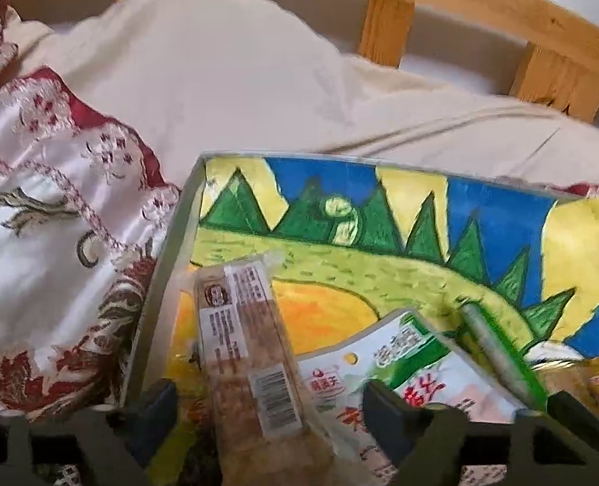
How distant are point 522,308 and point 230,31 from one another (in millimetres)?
316

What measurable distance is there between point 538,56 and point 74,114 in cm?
46.5

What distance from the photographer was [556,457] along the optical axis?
2.76 inches

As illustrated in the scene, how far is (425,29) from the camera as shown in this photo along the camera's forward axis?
0.404 meters

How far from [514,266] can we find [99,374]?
10.79 inches

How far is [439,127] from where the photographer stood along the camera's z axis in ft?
1.179

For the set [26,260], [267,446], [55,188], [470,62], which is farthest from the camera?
[470,62]

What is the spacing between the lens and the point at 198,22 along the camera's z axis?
1.081 ft

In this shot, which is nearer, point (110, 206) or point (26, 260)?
point (26, 260)

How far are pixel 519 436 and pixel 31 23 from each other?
0.473 meters

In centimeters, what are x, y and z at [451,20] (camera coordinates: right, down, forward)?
(16.5, -24.1, 39.3)

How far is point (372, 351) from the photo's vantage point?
22.4cm

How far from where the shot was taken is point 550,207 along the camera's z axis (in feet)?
0.994

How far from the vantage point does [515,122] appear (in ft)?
1.212

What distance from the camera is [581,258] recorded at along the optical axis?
0.951 feet

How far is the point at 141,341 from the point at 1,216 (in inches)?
4.55

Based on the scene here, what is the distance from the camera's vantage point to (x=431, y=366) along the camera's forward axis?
205 millimetres

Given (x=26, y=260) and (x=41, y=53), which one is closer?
(x=26, y=260)

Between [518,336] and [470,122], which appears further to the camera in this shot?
[470,122]

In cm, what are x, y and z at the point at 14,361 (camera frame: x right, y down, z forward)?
(-14.0, 5.5, 16.9)

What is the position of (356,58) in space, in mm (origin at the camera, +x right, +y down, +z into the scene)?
(59, -185, 399)

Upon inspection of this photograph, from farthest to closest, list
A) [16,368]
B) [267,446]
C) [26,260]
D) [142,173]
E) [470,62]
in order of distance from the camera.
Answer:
[470,62], [142,173], [26,260], [16,368], [267,446]

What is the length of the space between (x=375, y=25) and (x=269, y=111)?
0.546 ft
